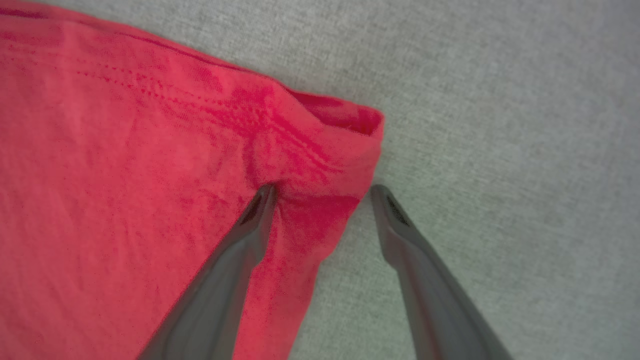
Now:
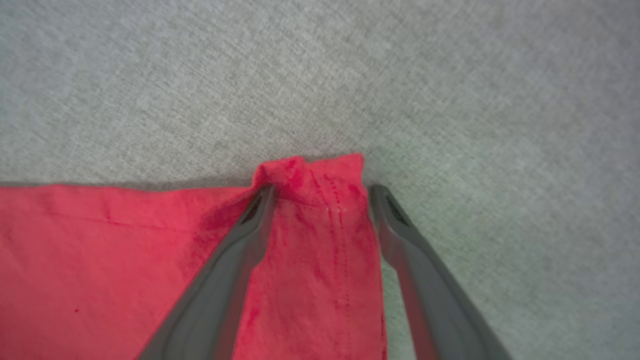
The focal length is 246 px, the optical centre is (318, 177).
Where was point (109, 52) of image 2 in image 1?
out of view
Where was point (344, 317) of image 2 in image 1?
out of view
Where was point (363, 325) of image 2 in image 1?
out of view
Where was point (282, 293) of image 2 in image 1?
out of view
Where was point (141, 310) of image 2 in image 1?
out of view
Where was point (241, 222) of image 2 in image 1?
on the gripper
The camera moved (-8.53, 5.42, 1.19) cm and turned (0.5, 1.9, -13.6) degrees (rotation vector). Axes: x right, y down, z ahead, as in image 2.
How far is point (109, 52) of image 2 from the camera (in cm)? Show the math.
In image 1: out of view, so can't triangulate
Depth ≈ 8.2 cm
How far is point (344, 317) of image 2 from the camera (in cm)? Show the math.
In image 1: out of view, so can't triangulate
Depth ≈ 11.0 cm
